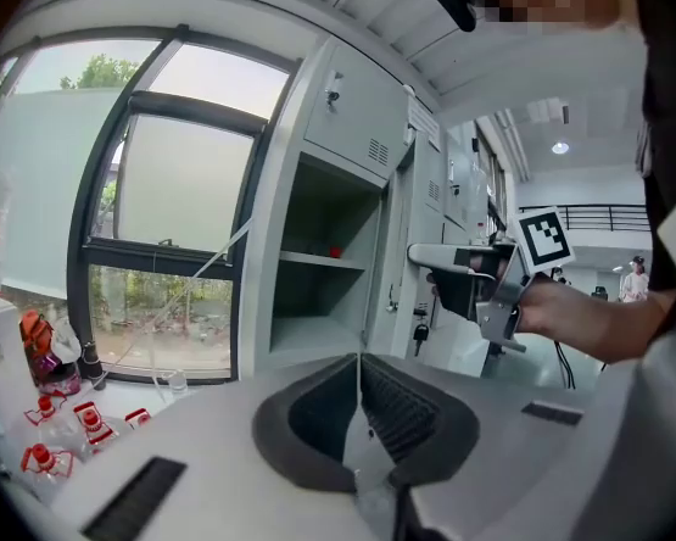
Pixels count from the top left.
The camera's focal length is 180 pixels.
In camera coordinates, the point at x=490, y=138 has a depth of 2877 mm.
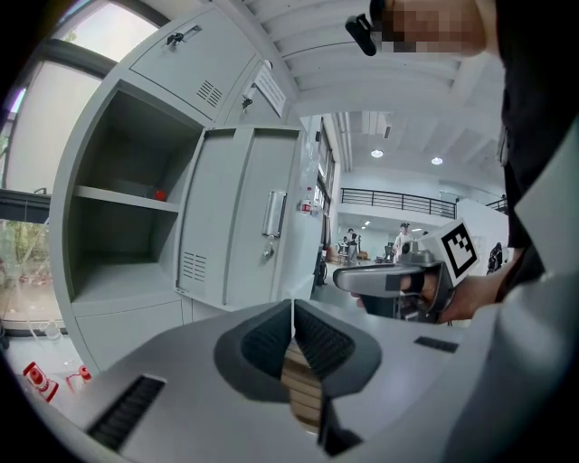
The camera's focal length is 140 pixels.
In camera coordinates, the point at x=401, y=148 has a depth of 3595 mm.
